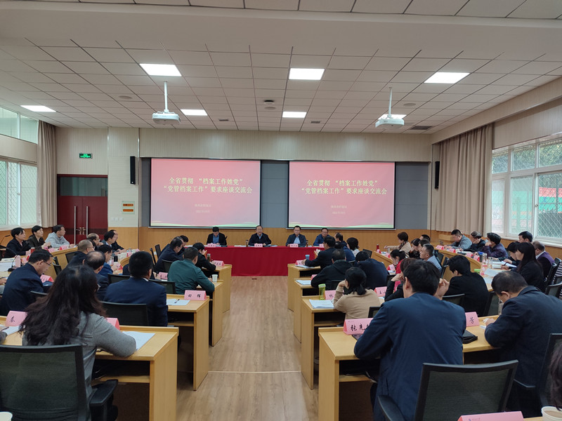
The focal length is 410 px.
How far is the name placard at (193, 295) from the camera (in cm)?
423.0
